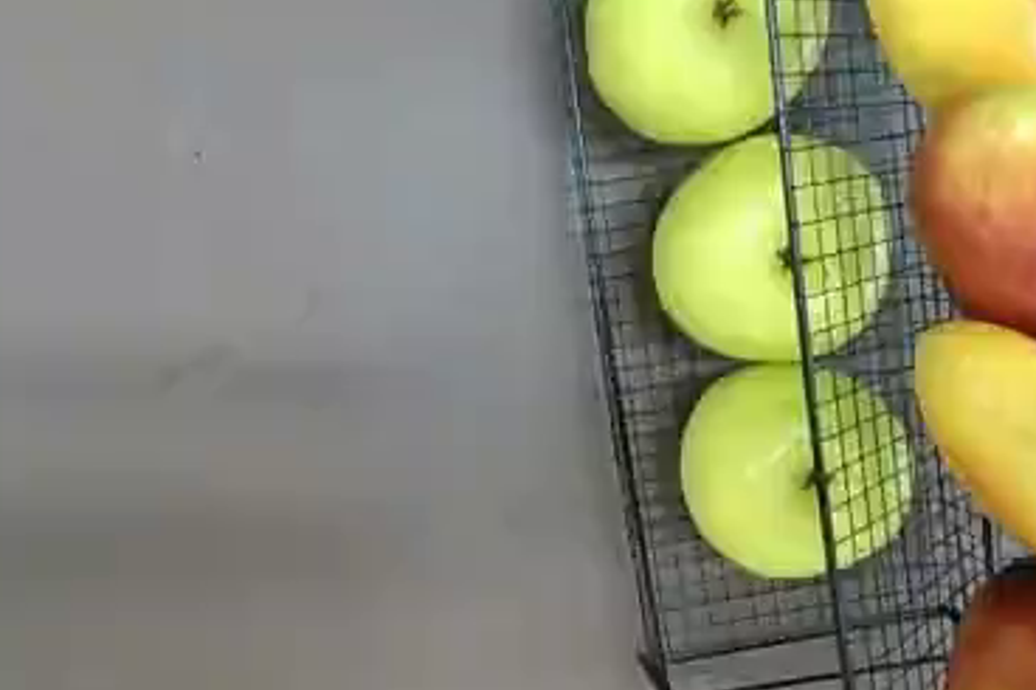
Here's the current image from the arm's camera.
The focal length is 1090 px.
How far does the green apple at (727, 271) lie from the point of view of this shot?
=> It's roughly 20in from the lens.
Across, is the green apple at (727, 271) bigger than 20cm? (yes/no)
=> No.
